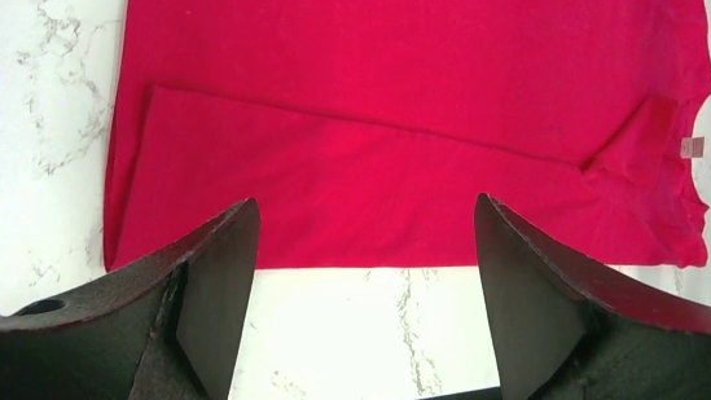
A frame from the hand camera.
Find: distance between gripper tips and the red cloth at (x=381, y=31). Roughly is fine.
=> Approx. 250 mm
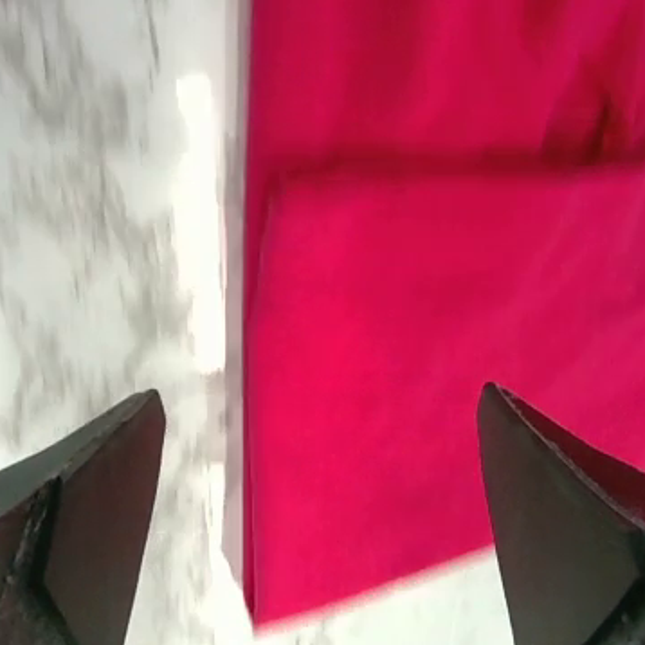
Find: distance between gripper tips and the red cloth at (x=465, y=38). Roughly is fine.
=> Approx. 144 mm
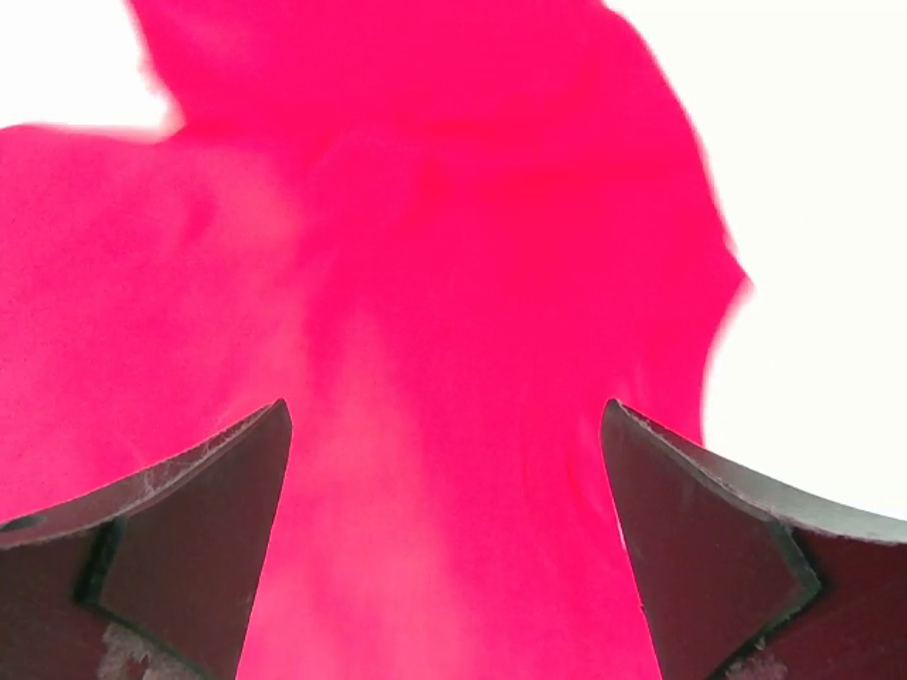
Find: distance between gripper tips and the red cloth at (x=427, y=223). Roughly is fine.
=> Approx. 132 mm
